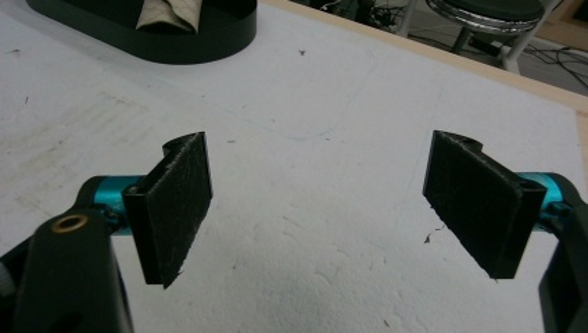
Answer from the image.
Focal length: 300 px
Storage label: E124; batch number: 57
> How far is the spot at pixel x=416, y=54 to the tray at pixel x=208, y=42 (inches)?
9.3 inches
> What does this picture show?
A pair of black gripper fingers is above a scuffed white tabletop, with a black rounded container holding a beige cloth-like item at the top left and a stool in the background.
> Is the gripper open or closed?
It is open
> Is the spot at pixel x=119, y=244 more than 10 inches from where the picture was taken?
no
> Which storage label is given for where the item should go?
E124
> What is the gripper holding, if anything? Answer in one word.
Nothing
